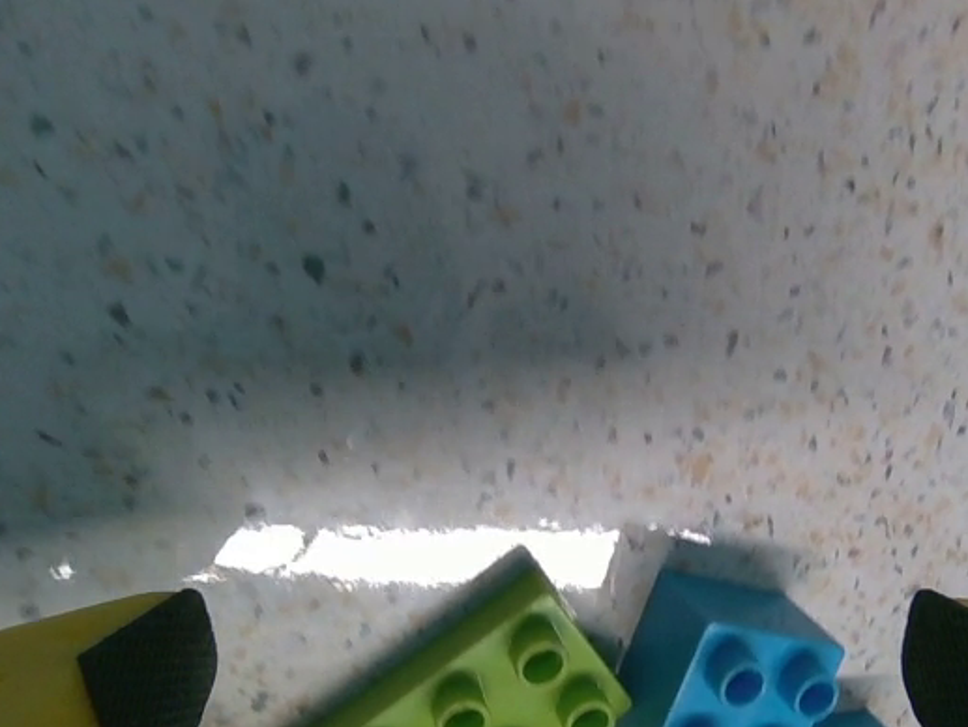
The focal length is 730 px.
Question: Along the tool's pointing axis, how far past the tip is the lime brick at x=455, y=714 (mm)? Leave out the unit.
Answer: 15

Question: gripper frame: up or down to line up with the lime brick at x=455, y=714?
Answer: down

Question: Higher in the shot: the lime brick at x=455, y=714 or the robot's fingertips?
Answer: the robot's fingertips

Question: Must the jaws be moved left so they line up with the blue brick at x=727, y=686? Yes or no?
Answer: no

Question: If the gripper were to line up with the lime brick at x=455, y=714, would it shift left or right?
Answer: left

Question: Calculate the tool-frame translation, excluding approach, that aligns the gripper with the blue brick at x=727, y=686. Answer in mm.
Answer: 30 right, 35 down

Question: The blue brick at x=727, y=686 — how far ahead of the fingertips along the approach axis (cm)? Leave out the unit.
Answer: 2.1

